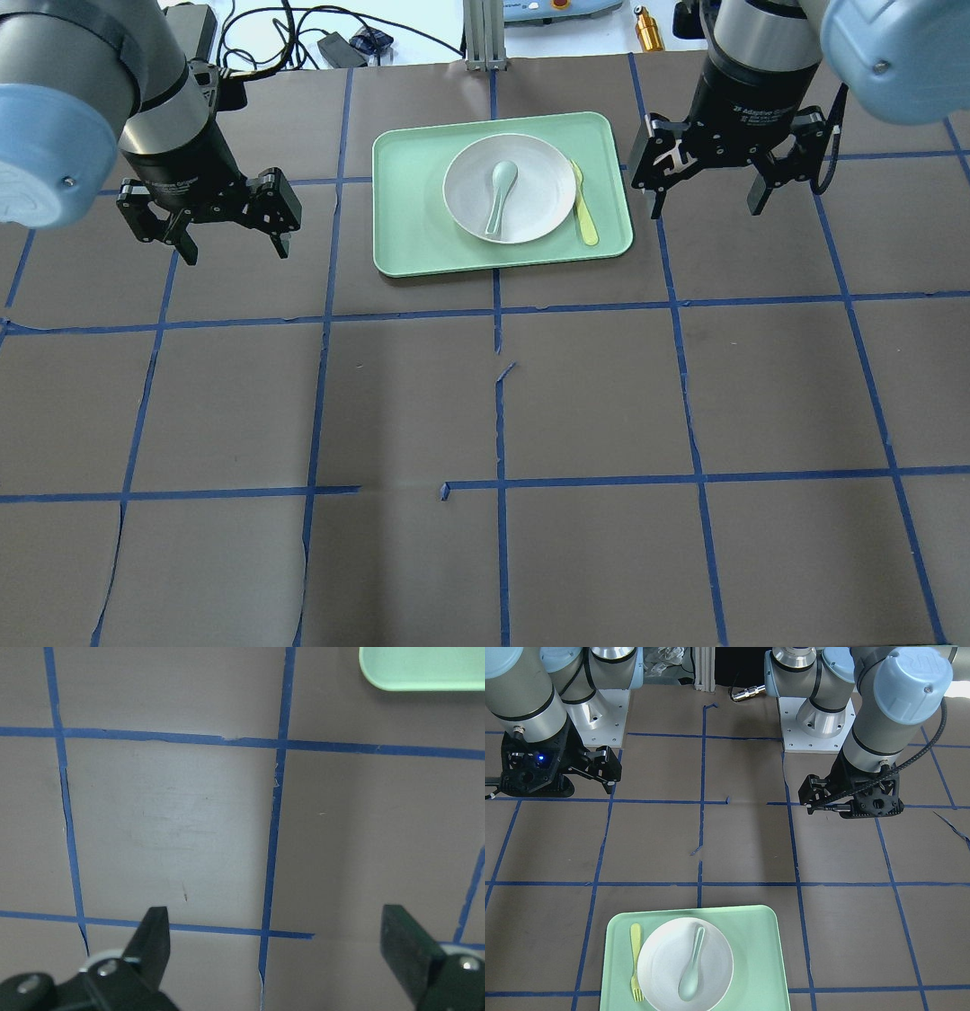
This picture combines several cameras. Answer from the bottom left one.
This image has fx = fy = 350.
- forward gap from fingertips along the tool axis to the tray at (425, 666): 22 cm.
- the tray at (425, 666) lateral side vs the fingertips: Right.
